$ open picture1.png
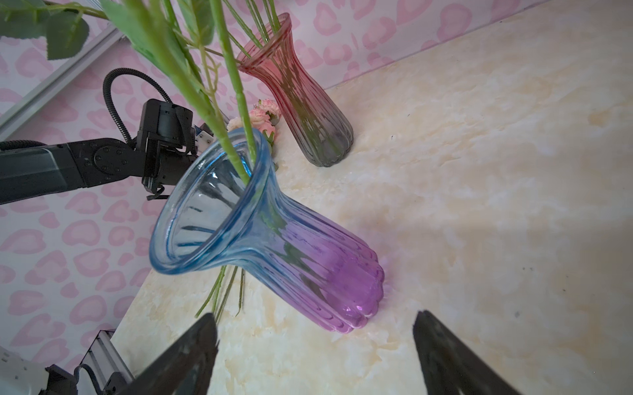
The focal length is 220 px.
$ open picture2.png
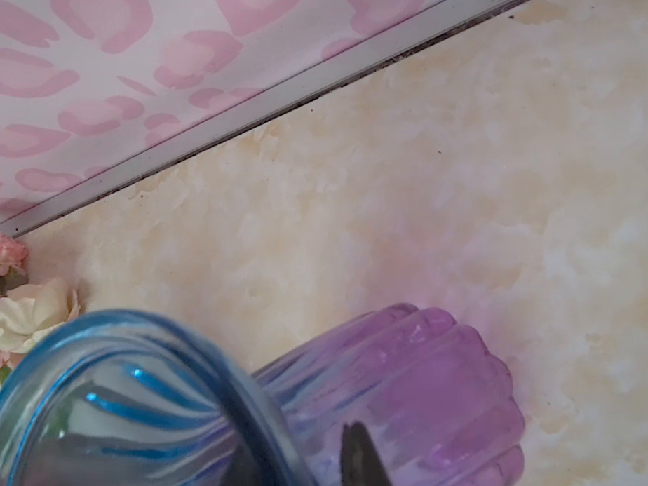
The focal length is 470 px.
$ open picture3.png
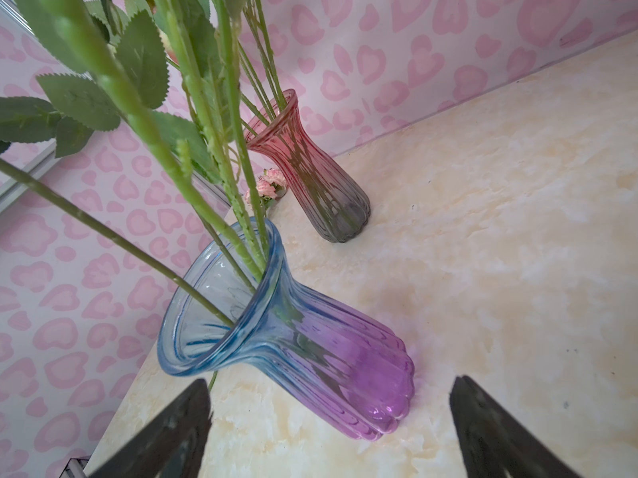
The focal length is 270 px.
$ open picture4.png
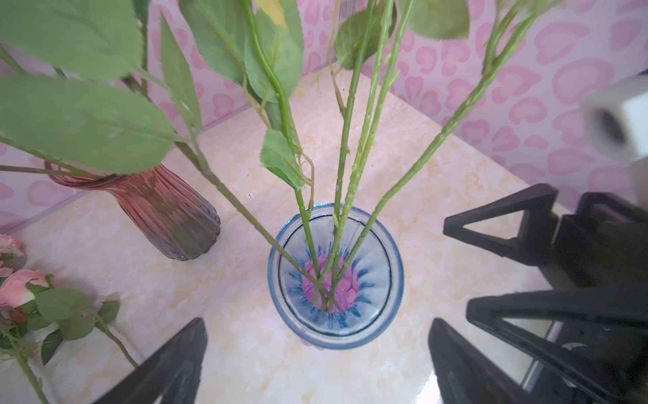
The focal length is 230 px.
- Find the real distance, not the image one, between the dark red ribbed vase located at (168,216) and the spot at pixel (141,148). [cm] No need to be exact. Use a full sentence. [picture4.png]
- The vector from the dark red ribbed vase located at (168,216) to the spot at pixel (141,148) has a length of 25 cm.
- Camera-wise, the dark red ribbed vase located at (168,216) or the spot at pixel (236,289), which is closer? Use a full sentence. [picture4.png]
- The nearer to the camera, of the dark red ribbed vase located at (168,216) and the spot at pixel (236,289), is the dark red ribbed vase located at (168,216).
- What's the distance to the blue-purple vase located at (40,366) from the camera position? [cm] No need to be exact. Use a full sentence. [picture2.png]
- From the look of it, the blue-purple vase located at (40,366) is 11 cm from the camera.
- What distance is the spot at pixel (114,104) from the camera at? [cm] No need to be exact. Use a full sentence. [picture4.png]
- Relative to the camera, the spot at pixel (114,104) sits at a depth of 8 cm.
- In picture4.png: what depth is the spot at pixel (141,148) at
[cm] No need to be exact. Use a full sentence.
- The depth at the spot at pixel (141,148) is 10 cm.
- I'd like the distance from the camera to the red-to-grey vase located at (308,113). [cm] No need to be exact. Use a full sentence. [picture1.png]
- The depth of the red-to-grey vase located at (308,113) is 36 cm.
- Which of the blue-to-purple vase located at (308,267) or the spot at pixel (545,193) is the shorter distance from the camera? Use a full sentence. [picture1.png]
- Checking the blue-to-purple vase located at (308,267) against the spot at pixel (545,193), the one with less depth is the blue-to-purple vase located at (308,267).
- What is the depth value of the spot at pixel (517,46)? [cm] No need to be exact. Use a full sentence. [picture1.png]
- The range from the camera to the spot at pixel (517,46) is 33 cm.
